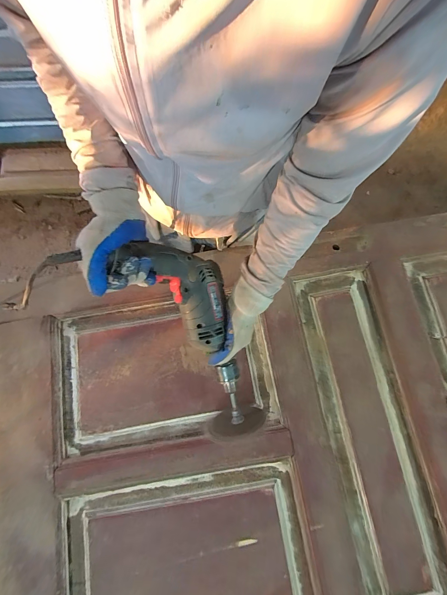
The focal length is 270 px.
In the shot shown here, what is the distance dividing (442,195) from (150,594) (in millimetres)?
2043

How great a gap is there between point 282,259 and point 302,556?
1.757 feet

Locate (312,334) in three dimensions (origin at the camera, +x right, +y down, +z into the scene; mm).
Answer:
(193, 79, 569)

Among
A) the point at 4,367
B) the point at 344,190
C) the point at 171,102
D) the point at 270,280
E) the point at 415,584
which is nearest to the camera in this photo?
the point at 171,102

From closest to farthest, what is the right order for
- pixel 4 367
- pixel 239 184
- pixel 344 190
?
1. pixel 344 190
2. pixel 239 184
3. pixel 4 367

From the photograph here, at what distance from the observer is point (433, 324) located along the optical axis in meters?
0.559

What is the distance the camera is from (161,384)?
1.847 ft

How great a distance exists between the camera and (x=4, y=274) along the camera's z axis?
1.476 meters

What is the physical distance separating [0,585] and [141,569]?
0.853ft

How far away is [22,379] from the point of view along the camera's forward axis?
578mm

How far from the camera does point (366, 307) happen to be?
1.897 ft

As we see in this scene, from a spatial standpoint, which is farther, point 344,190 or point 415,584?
point 415,584

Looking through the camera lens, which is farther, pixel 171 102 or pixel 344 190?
pixel 344 190

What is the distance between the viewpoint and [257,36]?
16.1cm

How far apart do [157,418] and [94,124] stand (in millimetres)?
499

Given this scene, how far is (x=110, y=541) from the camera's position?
1.652ft

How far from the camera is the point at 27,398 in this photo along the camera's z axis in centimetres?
56.5

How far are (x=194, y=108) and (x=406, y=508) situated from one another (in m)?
0.702

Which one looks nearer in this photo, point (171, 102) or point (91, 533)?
point (171, 102)

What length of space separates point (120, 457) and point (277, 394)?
0.331 meters

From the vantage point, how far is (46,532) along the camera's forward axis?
51.6 cm

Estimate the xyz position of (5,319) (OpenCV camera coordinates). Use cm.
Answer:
(-47.3, 4.7, 60.6)

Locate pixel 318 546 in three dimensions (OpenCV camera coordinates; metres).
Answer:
(0.171, 0.442, 0.470)
